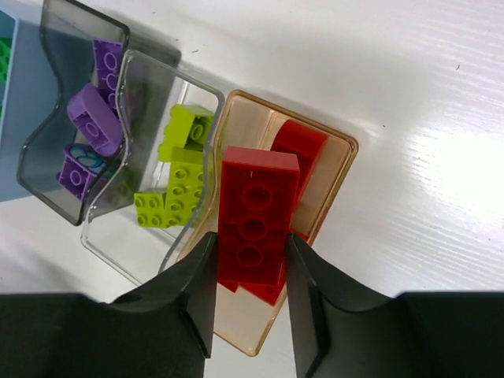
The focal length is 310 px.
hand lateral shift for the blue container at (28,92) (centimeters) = left: 18.4
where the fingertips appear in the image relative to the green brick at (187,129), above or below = below
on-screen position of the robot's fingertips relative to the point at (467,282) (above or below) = above
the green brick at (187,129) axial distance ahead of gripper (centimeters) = 10.6
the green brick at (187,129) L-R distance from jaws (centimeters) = left: 4.8
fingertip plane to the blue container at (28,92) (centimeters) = 14.7
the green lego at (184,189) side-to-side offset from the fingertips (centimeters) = left: 5.1
